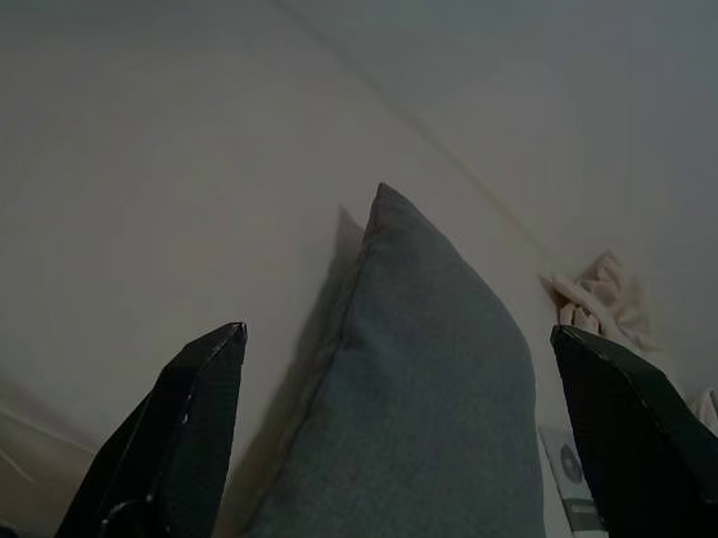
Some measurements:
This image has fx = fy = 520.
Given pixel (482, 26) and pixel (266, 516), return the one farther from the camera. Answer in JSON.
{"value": "pixel (482, 26)"}
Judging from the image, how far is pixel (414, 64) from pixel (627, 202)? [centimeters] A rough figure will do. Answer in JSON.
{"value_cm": 44}
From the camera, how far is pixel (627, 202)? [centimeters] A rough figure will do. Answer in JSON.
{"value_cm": 91}
